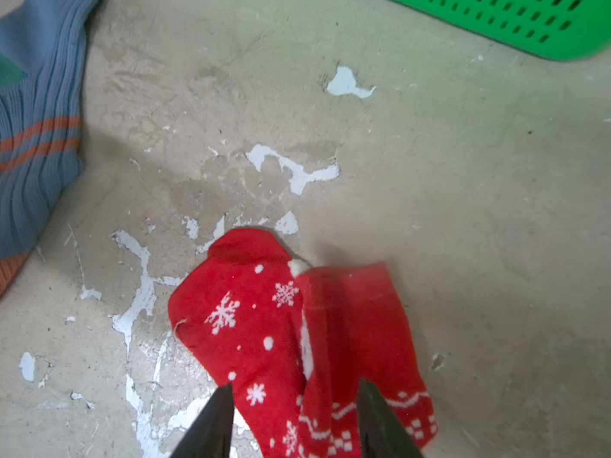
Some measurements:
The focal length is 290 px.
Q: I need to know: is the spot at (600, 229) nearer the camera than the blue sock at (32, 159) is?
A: yes
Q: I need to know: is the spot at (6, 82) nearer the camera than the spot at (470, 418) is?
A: no
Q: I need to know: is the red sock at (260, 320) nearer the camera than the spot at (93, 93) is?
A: yes
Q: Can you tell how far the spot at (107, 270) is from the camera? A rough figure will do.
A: 187 mm
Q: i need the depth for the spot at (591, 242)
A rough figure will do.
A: 164 mm
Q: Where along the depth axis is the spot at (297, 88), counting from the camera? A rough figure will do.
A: 201 mm
